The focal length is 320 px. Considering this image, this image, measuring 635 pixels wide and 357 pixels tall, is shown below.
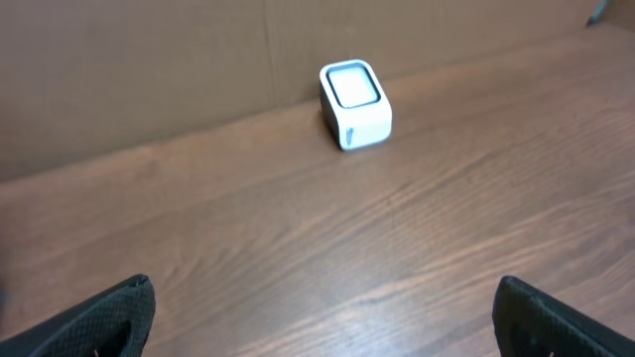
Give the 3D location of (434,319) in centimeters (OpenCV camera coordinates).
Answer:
(12.3, 15.0, 34.1)

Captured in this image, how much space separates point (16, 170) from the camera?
1.653ft

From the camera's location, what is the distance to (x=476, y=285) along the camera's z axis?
365mm

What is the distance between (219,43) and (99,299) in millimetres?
494

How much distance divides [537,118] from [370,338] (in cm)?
49.0

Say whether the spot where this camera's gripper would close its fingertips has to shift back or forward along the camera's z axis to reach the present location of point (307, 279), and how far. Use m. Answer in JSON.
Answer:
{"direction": "forward", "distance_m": 0.280}

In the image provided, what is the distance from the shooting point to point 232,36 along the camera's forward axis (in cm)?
49.5

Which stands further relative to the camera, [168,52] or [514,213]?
[168,52]

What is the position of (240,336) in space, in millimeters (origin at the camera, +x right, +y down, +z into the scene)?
(-82, 164, 334)

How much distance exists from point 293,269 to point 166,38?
1.226 feet

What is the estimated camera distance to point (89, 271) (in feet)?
1.273

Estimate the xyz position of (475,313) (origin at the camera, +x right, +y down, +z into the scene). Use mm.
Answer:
(169, 145, 344)

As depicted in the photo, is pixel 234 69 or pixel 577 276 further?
pixel 234 69

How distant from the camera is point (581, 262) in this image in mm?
381

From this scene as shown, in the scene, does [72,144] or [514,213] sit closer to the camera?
[514,213]

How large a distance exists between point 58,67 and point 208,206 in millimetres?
279

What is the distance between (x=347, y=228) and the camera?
0.421 m

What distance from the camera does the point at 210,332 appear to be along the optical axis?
337 millimetres

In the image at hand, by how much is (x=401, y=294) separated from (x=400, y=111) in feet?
1.130

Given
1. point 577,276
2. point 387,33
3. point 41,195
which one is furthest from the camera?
point 387,33

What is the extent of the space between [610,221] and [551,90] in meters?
0.316

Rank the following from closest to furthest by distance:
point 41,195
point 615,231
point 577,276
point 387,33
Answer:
point 577,276
point 615,231
point 41,195
point 387,33

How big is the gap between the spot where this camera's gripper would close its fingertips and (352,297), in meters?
0.284

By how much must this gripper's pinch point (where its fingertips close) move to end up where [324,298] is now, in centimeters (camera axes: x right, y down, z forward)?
(0.8, 9.9, 26.3)

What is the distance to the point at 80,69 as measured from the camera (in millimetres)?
448

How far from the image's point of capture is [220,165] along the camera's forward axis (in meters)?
0.505

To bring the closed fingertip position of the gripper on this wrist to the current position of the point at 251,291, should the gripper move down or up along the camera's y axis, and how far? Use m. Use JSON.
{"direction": "down", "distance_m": 0.093}
